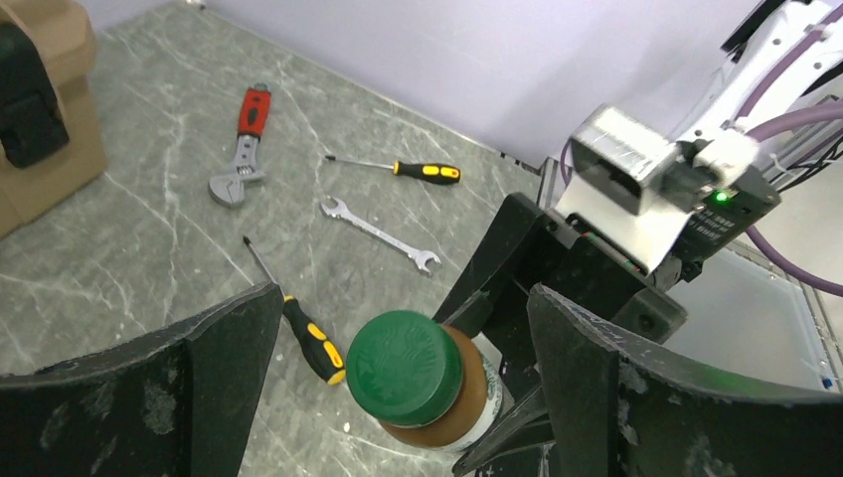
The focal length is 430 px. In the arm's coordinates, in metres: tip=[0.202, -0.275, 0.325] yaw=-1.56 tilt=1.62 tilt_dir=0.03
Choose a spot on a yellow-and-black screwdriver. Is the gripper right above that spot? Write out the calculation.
Yellow-and-black screwdriver: pixel (323, 358)
Going straight down, the gripper lands at: (394, 311)
Error right in the picture: about -0.013 m
Error up in the picture: about 0.103 m, after correcting for the viewing angle (in raw pixels, the point is below the landing spot)
Picture right, in the arm's axes = (cos(yaw), sin(yaw)) = (cos(-1.56), sin(-1.56)) = (0.011, -1.000)
Picture up, in the arm's axes = (-sin(yaw), cos(yaw)) = (1.000, 0.011)
Move = error right * picture right + error up * picture up = -0.013 * (0.011, -1.000) + 0.103 * (1.000, 0.011) = (0.103, 0.014) m
Goal = tip + move = (0.202, -0.275) + (0.103, 0.014) = (0.305, -0.261) m
Distance to move = sqrt(0.103^2 + 0.014^2) = 0.104 m
Lined up (within 0.02 m)? 0.104 >= 0.02, so no
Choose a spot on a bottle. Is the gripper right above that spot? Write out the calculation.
Bottle: pixel (425, 385)
Going straight down, the gripper lands at: (394, 311)
Error right in the picture: about 0.013 m
Error up in the picture: about -0.027 m
Picture right, in the arm's axes = (cos(yaw), sin(yaw)) = (cos(-1.56), sin(-1.56)) = (0.011, -1.000)
Picture up, in the arm's axes = (-sin(yaw), cos(yaw)) = (1.000, 0.011)
Move = error right * picture right + error up * picture up = 0.013 * (0.011, -1.000) + (-0.027) * (1.000, 0.011) = (-0.027, -0.013) m
Goal = tip + move = (0.202, -0.275) + (-0.027, -0.013) = (0.175, -0.288) m
Distance to move = sqrt((-0.027)^2 + (-0.013)^2) = 0.030 m
Lined up (within 0.02 m)? 0.030 >= 0.02, so no
